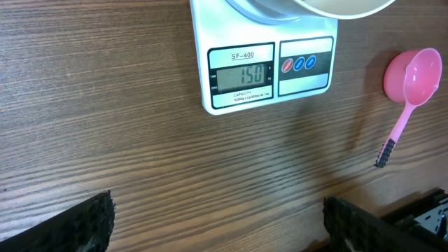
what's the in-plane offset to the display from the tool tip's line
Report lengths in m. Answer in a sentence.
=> To point right at the display, I need to shift 0.020 m to the right and 0.020 m up.
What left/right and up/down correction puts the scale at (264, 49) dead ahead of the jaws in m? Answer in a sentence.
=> In the plane perpendicular to the gripper's axis, the tool must move to align with the scale by 0.038 m to the right and 0.044 m up.
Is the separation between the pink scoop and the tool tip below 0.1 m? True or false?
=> False
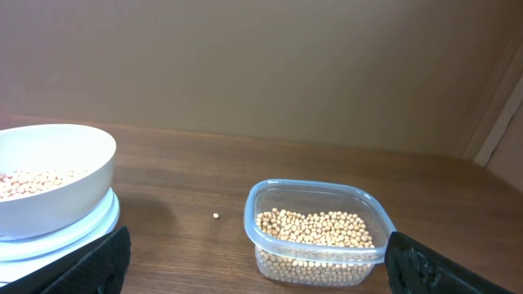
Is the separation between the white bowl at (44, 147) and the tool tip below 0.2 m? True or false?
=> False
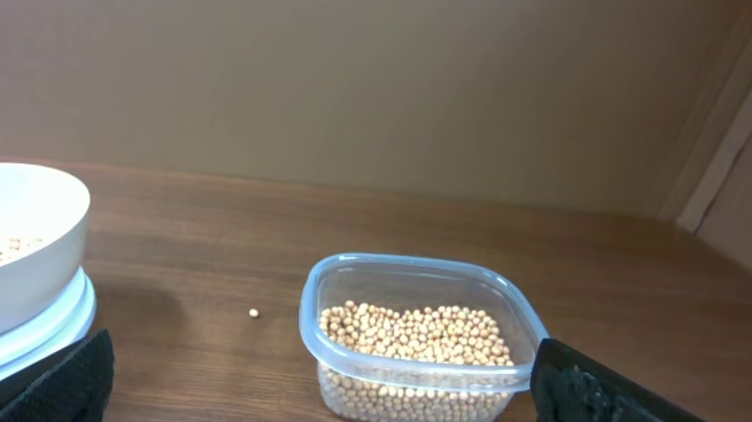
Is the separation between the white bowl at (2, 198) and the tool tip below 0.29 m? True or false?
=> False
